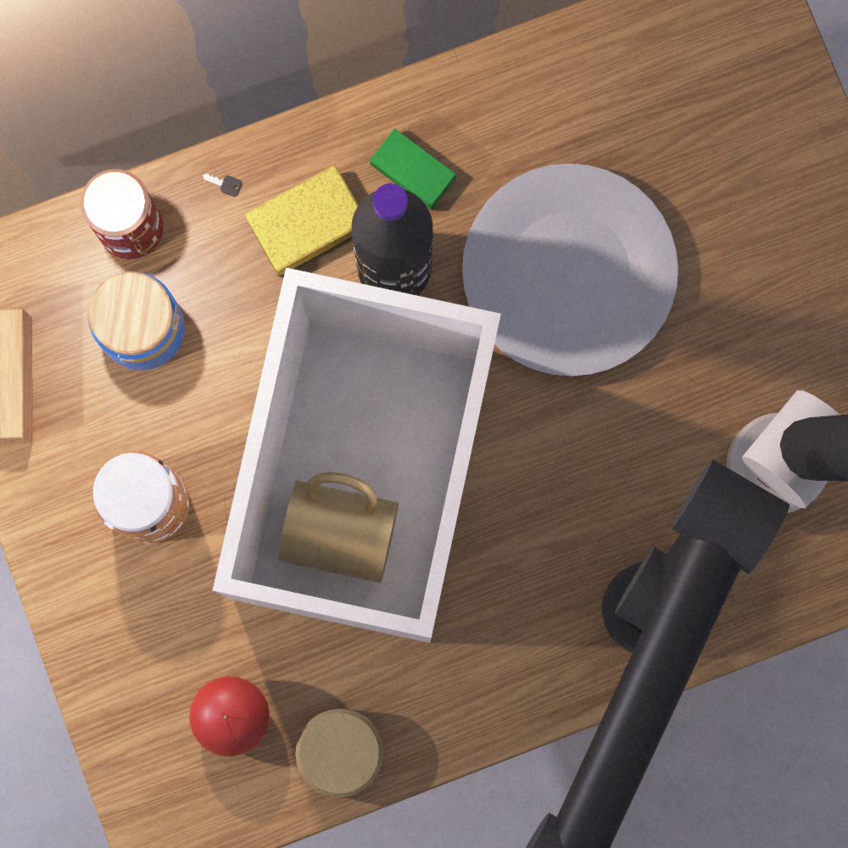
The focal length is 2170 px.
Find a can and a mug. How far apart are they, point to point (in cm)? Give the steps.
Can: pixel (339, 752), depth: about 210.6 cm
Mug: pixel (338, 527), depth: about 208.4 cm
Offset in the image plane: about 21.9 cm
Depth offset = 210.6 - 208.4 = 2.2 cm
Distance = sqrt(offset in the image plane^2 + depth offset^2) = sqrt(21.9^2 + 2.2^2) = 22.0 cm
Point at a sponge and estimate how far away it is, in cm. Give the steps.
Location: (304, 220)
Opposite edges: (261, 245), (352, 196)
Apparent size = sqrt((352 - 261)^2 + (245 - 196)^2) = 103 px
Actual size: about 10.3 cm
Depth = focal length * actual size / apparent size = 2170 * 10.3 / 103 = 217.0 cm
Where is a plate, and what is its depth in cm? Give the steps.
Location: (571, 269)
Opposite edges: (511, 180), (631, 357)
Apparent size = sqrt((631 - 511)^2 + (357 - 180)^2) = 214 px
Actual size: about 21.6 cm
Depth = focal length * actual size / apparent size = 2170 * 21.6 / 214 = 219.0 cm
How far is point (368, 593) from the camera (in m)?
2.157
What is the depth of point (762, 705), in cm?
277.0
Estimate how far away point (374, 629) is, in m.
2.097
